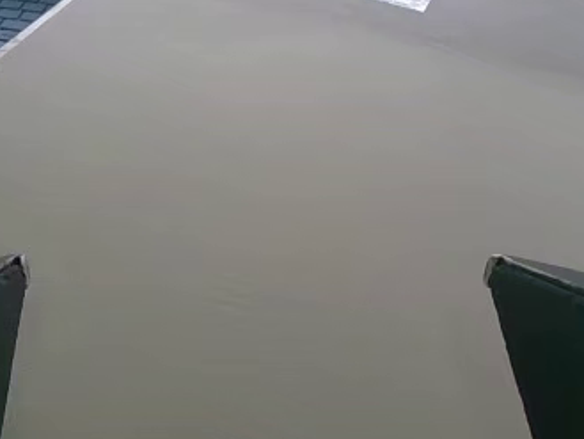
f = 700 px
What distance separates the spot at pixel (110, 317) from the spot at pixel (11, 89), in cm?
About 10.3 centimetres.
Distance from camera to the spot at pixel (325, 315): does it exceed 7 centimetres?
Yes
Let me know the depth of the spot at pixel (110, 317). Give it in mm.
Around 147 millimetres.
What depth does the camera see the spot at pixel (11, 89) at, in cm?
21.2 centimetres, roughly.
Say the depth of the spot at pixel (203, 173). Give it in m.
It's about 0.198 metres away.
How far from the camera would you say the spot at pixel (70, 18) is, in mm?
Its depth is about 261 millimetres.
